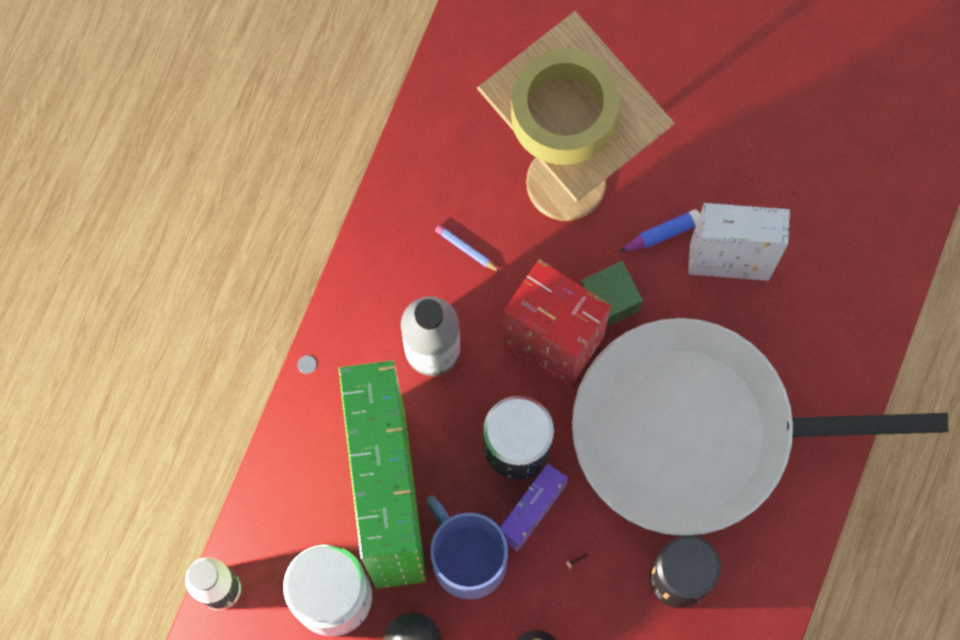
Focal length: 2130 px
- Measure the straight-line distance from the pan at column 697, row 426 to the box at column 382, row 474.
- 0.45 metres
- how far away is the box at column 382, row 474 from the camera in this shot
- 2.07 metres
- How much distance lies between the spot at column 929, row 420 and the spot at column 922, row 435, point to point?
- 0.79 metres
